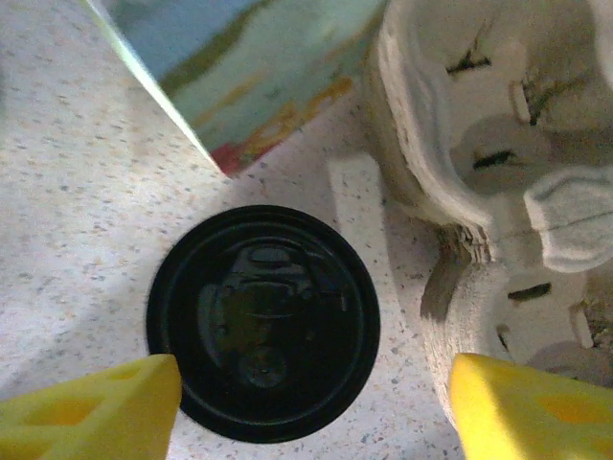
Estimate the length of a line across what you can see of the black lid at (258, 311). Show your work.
True size ≈ 9.1 cm
Edges: (207, 219), (323, 427)
Size in the image = √((323 − 207)² + (427 − 219)²) = 238 px
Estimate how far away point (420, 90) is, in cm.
13.2
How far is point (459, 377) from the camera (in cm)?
8.7
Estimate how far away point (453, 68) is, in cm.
18.0
